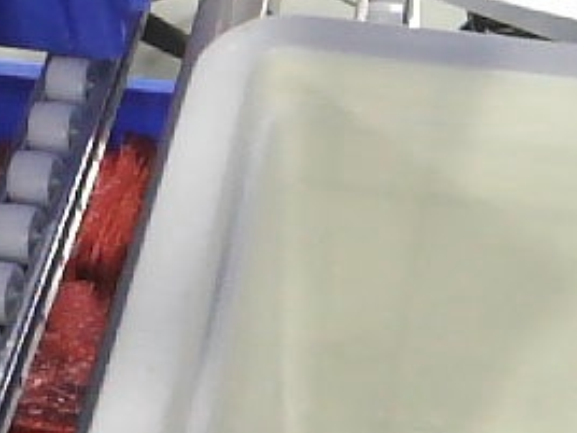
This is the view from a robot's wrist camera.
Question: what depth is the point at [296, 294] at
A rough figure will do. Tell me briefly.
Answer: Close to 34 cm.

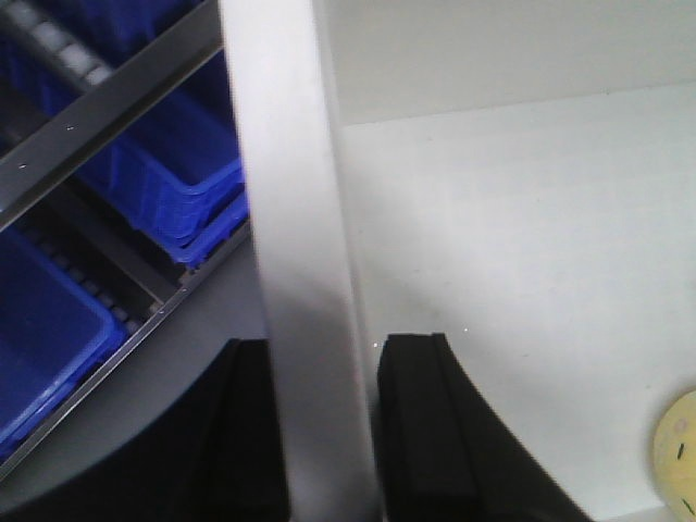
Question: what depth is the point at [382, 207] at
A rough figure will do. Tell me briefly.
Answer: Close to 30 cm.

